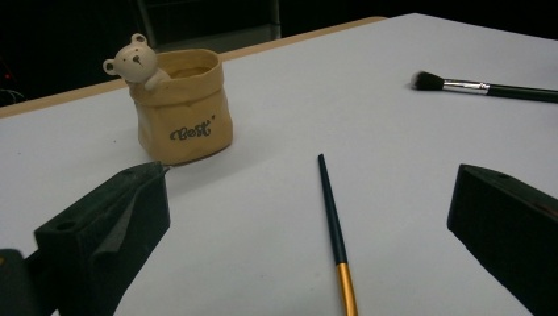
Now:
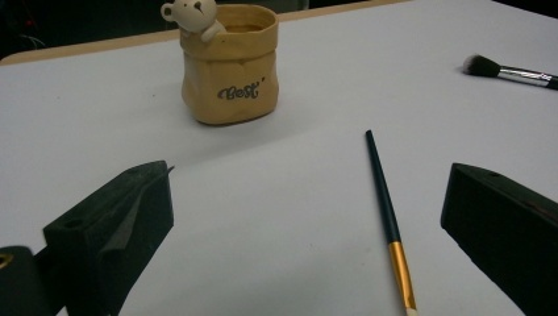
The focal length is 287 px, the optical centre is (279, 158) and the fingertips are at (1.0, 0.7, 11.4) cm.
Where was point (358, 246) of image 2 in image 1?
[308, 272]
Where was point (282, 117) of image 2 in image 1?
[238, 150]
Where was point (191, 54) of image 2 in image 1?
[139, 102]
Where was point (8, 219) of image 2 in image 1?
out of view
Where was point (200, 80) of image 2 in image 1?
[151, 125]
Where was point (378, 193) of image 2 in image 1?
[328, 215]
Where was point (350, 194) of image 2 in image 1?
[301, 219]
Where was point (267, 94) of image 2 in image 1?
[219, 130]
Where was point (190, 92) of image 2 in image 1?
[144, 137]
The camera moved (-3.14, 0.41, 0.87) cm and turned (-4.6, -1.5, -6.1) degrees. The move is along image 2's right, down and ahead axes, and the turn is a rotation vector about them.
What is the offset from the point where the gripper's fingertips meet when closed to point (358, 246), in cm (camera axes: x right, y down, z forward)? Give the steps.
Same point in image 1: (308, 272)
Lens distortion: small
With the camera's turn undone = (308, 272) rotated by (4.6, 1.5, 6.1) degrees = (304, 249)
Parallax in x = 304 - 358 = -54 px
Pixels from centre = 304 - 279 = 25 px
Depth = (focal length × move right - pixels from centre × move ahead) / parallax = (287 × (-3.14) - 25 × 0.87) / (-54) = (-901.18 - 21.75) / (-54) = -922.93 / (-54) = 17.1 cm
Right of the camera = (x - centre x) × depth / focal length = (358 - 279) × 17.1 / 287 = 4.7 cm
Down from the camera = (y - centre y) × depth / focal length = (246 - 158) × 17.1 / 287 = 5.2 cm
From the fingertips = (right, down, depth) - fingertips = (4.7, 5.2, 17.1) - (1.0, 0.7, 11.4) = (3.7, 4.5, 5.7) cm
Would the fingertips close on that exact spot? no
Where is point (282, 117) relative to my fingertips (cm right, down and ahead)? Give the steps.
Same point in image 1: (238, 150)
Lens distortion: small
With the camera's turn undone = (238, 150) rotated by (4.6, 1.5, 6.1) degrees = (248, 123)
Parallax in x = 248 - 282 = -34 px
Pixels from centre = 248 - 279 = -31 px
Depth = (focal length × move right - pixels from centre × move ahead) / parallax = (287 × (-3.14) - (-31) × 0.87) / (-34) = (-901.18 - (-26.97)) / (-34) = -874.21 / (-34) = 25.7 cm
Right of the camera = (x - centre x) × depth / focal length = (282 - 279) × 25.7 / 287 = 0.3 cm
Down from the camera = (y - centre y) × depth / focal length = (117 - 158) × 25.7 / 287 = -3.7 cm
From the fingertips = (right, down, depth) - fingertips = (0.3, -3.7, 25.7) - (1.0, 0.7, 11.4) = (-0.7, -4.4, 14.3) cm
Would the fingertips close on that exact spot? no
